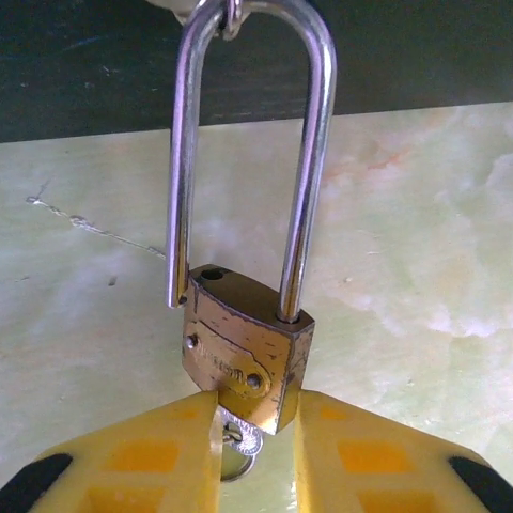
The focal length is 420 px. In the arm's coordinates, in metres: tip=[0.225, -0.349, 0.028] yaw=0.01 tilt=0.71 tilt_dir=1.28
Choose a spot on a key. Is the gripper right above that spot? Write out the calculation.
Key: at (246, 438)
Where the gripper would land: (257, 387)
Error right in the image ≈ -0.001 m
Error up in the image ≈ -0.012 m
Image right, in the arm's axes = (cos(yaw), sin(yaw)) = (cos(0.01), sin(0.01)) = (1.000, 0.010)
Image up, in the arm's axes = (-sin(yaw), cos(yaw)) = (-0.010, 1.000)
Move = error right × image right + error up × image up = -0.001 × (1.000, 0.010) + (-0.012) × (-0.010, 1.000) = (-0.001, -0.012) m
New position = tip + move = (0.225, -0.349) + (-0.001, -0.012) = (0.224, -0.361) m
Distance to move = √((-0.001)² + (-0.012)²) = 0.012 m
Lined up (within 0.02 m)? 0.012 < 0.02, so yes
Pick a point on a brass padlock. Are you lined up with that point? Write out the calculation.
Brass padlock: at (242, 358)
Where the gripper would land: (257, 387)
Error right in the image ≈ -0.006 m
Error up in the image ≈ 0.007 m
Image right, in the arm's axes = (cos(yaw), sin(yaw)) = (cos(0.01), sin(0.01)) = (1.000, 0.010)
Image up, in the arm's axes = (-sin(yaw), cos(yaw)) = (-0.010, 1.000)
Move = error right × image right + error up × image up = -0.006 × (1.000, 0.010) + 0.007 × (-0.010, 1.000) = (-0.006, 0.007) m
New position = tip + move = (0.225, -0.349) + (-0.006, 0.007) = (0.219, -0.342) m
Distance to move = √((-0.006)² + 0.007²) = 0.009 m
Lined up (within 0.02 m)? 0.009 < 0.02, so yes
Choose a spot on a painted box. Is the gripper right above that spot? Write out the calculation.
Painted box: at (71, 75)
Where the gripper would land: (257, 387)
Error right in the image ≈ -0.041 m
Error up in the image ≈ 0.060 m
Image right, in the arm's axes = (cos(yaw), sin(yaw)) = (cos(0.01), sin(0.01)) = (1.000, 0.010)
Image up, in the arm's axes = (-sin(yaw), cos(yaw)) = (-0.010, 1.000)
Move = error right × image right + error up × image up = -0.041 × (1.000, 0.010) + 0.060 × (-0.010, 1.000) = (-0.042, 0.060) m
New position = tip + move = (0.225, -0.349) + (-0.042, 0.060) = (0.183, -0.289) m
Distance to move = √((-0.042)² + 0.060²) = 0.073 m
Lined up (within 0.02 m)? 0.073 ≥ 0.02, so no
